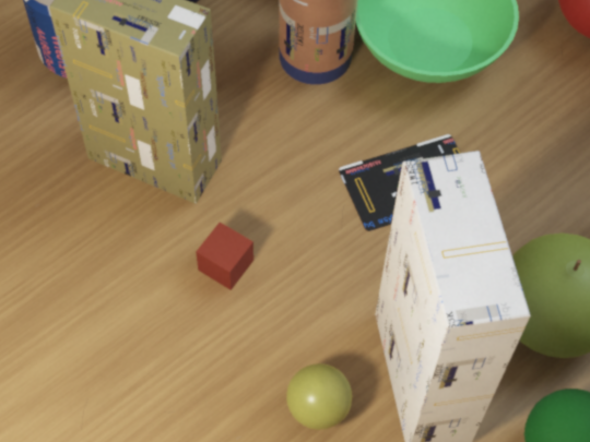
The distance separating the ball seen at (574, 435) and the box seen at (141, 79) is roughly 12.8 inches.
The distance separating the surface at (538, 315) and the surface at (589, 270) is roughly 1.6 inches.
The distance separating the surface at (37, 121) and the surface at (497, 16) is roughly 13.6 inches.
